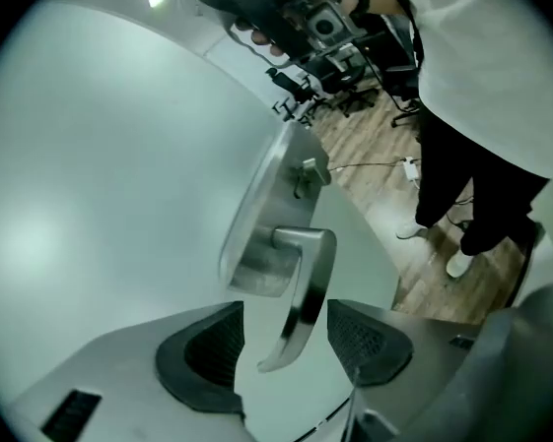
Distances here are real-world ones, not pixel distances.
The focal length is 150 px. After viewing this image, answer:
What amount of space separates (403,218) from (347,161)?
0.895m

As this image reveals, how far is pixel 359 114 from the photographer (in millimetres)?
1634

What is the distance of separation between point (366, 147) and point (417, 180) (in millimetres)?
720

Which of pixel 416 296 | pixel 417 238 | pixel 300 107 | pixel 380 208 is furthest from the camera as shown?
pixel 300 107

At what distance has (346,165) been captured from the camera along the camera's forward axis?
4.780 feet

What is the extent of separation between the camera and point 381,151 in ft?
3.858

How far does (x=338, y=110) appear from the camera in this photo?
206.1 cm

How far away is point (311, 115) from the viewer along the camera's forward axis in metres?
2.759

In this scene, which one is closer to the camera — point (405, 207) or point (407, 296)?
point (407, 296)

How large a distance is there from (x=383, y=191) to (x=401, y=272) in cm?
64.5

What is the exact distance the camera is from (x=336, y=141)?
5.780 ft

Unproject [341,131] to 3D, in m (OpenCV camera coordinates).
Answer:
(0.871, -1.240, 1.772)

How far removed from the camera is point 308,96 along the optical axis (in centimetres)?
231.8

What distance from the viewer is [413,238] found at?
2.407 feet

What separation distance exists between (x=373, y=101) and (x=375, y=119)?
19.36 inches

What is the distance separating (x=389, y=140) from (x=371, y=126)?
406 millimetres

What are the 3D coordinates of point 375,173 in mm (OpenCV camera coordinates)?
(872, -434, 1150)

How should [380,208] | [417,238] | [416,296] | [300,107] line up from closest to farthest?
[416,296] < [417,238] < [380,208] < [300,107]

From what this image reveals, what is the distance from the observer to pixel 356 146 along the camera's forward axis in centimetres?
146.0

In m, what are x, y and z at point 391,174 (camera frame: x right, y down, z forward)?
(0.948, -0.398, 1.018)

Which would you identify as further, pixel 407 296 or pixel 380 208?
pixel 380 208

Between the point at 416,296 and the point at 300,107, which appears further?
the point at 300,107

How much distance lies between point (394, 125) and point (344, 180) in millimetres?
820
